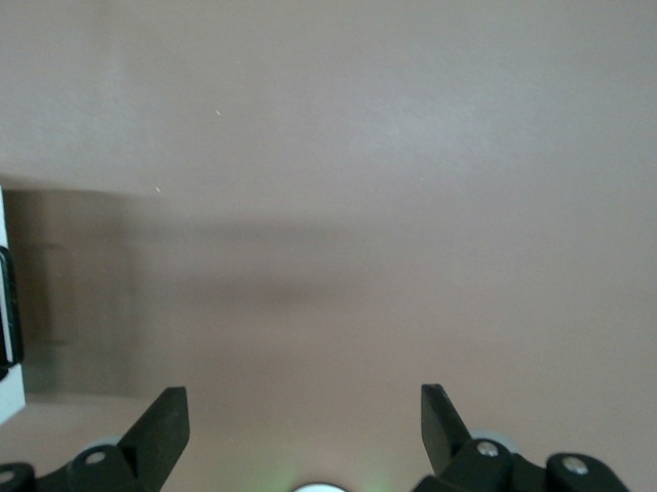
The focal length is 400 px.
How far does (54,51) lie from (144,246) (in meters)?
0.316

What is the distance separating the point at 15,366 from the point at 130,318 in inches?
6.38

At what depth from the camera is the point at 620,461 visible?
0.650 m

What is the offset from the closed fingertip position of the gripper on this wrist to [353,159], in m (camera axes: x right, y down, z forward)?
(0.044, -0.190, 0.423)

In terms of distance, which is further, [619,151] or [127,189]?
[127,189]

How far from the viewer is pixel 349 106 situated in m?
0.573

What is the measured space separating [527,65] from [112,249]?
686mm

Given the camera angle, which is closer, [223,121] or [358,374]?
[223,121]

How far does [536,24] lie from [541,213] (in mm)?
261

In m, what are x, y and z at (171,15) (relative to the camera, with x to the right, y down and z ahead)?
(-0.229, -0.334, 0.567)

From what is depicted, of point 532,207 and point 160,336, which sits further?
point 160,336

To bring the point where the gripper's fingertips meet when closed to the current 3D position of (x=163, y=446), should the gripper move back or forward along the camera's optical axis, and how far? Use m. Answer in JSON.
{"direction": "back", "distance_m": 0.033}

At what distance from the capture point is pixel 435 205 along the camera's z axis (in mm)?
592

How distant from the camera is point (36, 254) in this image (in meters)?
0.656

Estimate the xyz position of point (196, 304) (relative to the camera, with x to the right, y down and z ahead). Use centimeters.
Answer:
(-22.1, 9.4, 65.2)

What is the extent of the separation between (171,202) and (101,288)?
0.649ft

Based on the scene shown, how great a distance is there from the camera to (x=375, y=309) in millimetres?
631

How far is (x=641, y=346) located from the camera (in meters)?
0.610

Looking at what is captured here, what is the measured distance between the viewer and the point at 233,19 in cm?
56.2

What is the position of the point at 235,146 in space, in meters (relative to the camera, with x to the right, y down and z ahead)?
(-0.143, -0.153, 0.596)

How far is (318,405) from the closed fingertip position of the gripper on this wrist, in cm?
54.9

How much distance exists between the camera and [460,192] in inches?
23.05

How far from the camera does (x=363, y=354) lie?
0.647 meters

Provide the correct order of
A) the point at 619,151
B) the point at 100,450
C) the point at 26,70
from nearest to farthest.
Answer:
the point at 100,450
the point at 619,151
the point at 26,70

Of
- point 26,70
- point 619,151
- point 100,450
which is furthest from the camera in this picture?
point 26,70

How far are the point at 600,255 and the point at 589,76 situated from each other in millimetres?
257

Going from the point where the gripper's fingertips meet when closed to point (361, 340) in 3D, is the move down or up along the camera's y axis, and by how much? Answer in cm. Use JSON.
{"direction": "down", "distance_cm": 9.1}
